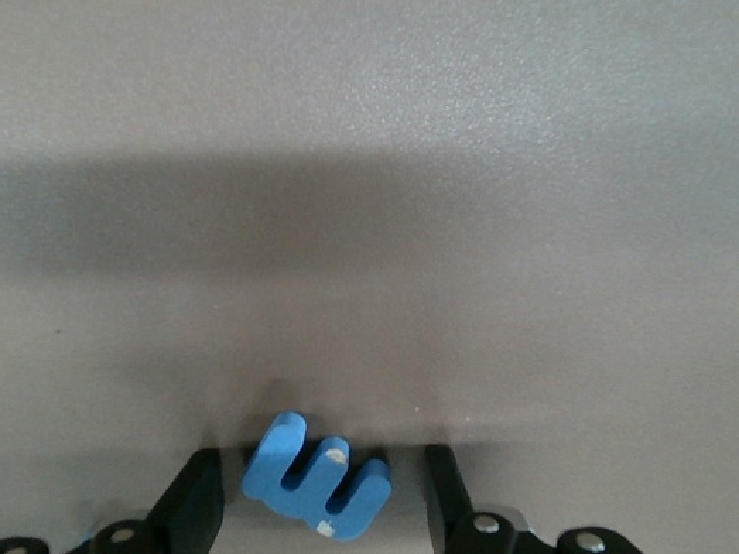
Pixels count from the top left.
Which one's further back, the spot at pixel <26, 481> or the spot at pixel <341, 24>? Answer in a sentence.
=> The spot at pixel <26, 481> lies farther out.
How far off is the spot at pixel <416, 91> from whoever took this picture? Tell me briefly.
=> About 0.127 meters.
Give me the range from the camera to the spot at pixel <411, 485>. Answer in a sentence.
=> I'd estimate 0.149 meters.
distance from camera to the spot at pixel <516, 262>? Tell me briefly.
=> About 0.136 meters from the camera.
